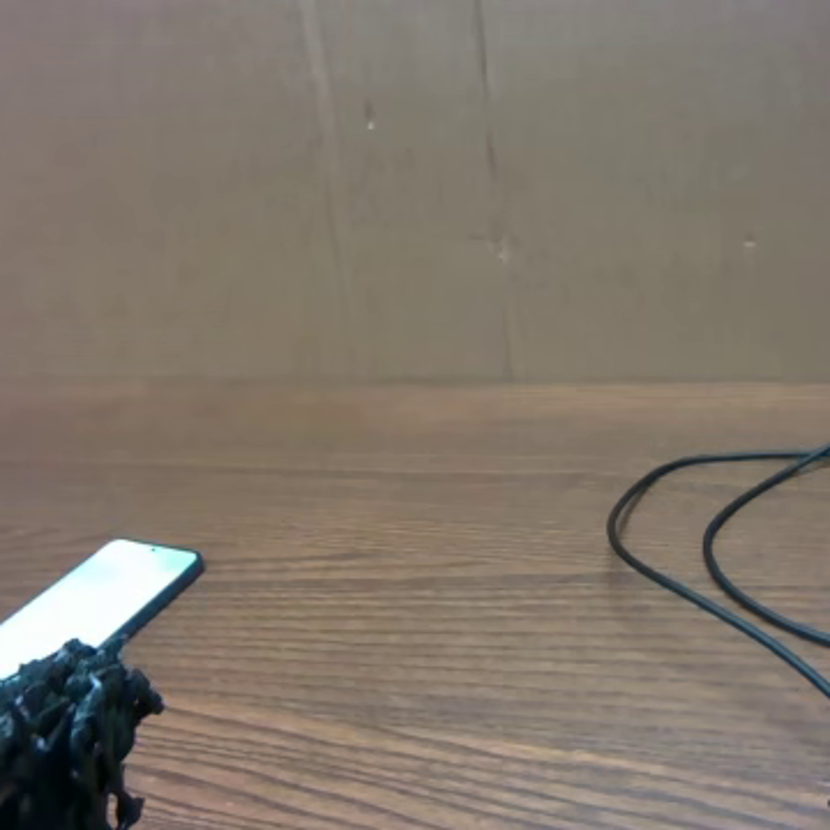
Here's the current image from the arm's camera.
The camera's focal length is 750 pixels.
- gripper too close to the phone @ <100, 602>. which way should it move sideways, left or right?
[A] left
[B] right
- [B] right
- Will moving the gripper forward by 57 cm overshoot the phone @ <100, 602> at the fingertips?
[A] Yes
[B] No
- [A] Yes
